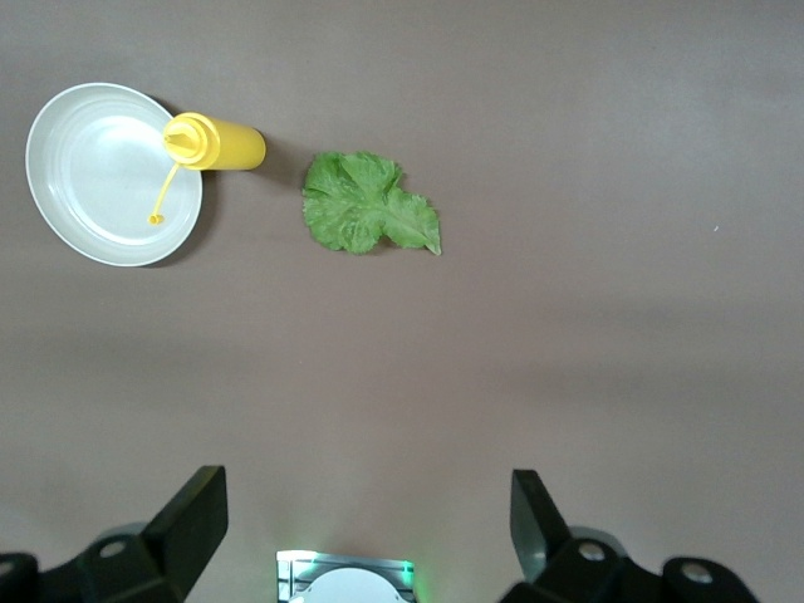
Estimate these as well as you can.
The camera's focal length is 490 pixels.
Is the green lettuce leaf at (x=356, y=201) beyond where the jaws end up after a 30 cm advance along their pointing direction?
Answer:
yes
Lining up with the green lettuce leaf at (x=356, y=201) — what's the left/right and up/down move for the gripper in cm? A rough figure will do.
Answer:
4 cm to the left; 13 cm up
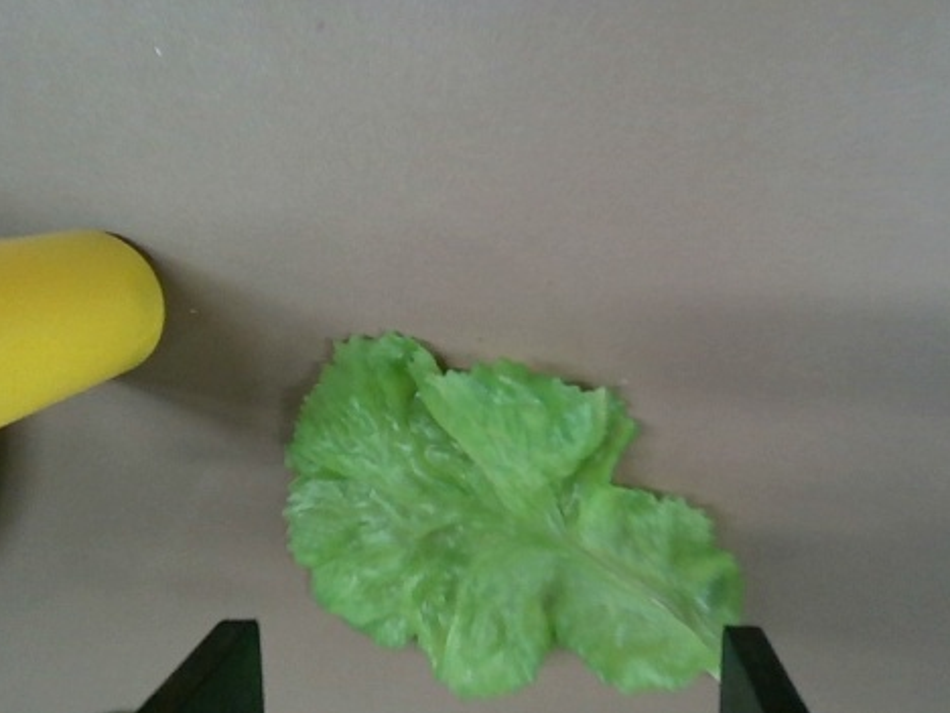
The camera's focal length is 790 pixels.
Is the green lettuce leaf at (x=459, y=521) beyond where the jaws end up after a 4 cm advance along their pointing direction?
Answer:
yes
